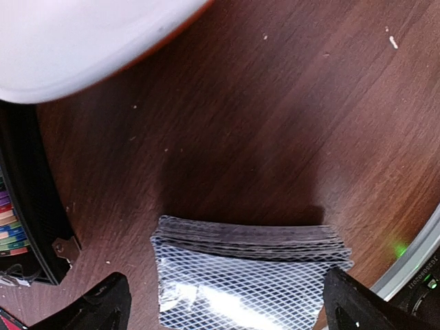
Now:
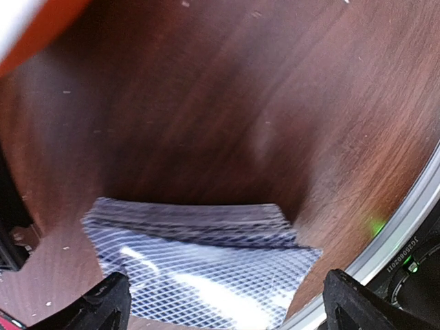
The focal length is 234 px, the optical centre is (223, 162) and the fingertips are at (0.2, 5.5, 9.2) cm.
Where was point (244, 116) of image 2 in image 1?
[310, 146]
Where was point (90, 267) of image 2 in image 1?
[133, 282]
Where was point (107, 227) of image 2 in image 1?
[184, 246]
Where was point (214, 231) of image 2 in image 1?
[284, 250]
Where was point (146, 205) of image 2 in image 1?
[214, 224]
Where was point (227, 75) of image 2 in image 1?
[299, 108]
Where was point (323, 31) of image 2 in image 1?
[377, 74]
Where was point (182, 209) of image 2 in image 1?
[252, 229]
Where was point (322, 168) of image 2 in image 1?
[367, 193]
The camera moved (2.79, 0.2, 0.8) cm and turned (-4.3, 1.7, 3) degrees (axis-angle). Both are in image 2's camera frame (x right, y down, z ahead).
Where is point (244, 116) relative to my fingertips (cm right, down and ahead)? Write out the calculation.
Same point in image 1: (310, 146)
Lens distortion: too large to triangulate
Estimated depth ≈ 9.5 cm
Right of the camera = (x - centre x) * depth / focal length = (244 - 223) * 9.5 / 234 = 0.9 cm
Down from the camera = (y - centre y) * depth / focal length = (116 - 162) * 9.5 / 234 = -1.9 cm
Offset = (right, down, depth) - fingertips = (0.9, -1.9, 9.5) - (0.2, 5.5, 9.2) = (0.7, -7.4, 0.3) cm
If I closed now, would that point be between the fingertips? no
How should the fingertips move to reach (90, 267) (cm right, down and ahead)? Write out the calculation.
Same point in image 1: (133, 282)
Lens distortion: too large to triangulate
Estimated depth ≈ 12.6 cm
Right of the camera ≈ -8.7 cm
Down from the camera ≈ 6.9 cm
Offset = (right, down, depth) - fingertips = (-8.7, 6.9, 12.6) - (0.2, 5.5, 9.2) = (-8.9, 1.4, 3.4) cm
If I closed now, would that point be between the fingertips? no
